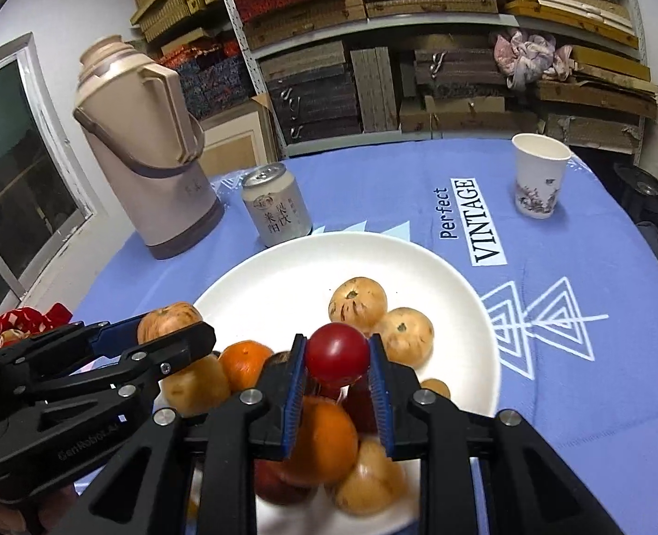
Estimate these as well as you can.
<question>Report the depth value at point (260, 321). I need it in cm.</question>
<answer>25.5</answer>
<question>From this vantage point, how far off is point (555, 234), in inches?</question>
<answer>9.4</answer>
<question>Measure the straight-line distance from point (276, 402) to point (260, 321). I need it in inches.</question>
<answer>7.2</answer>
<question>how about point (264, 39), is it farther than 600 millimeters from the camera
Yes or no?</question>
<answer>Yes</answer>
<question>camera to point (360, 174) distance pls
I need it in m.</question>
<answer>0.425</answer>
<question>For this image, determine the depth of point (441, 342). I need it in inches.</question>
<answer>7.4</answer>
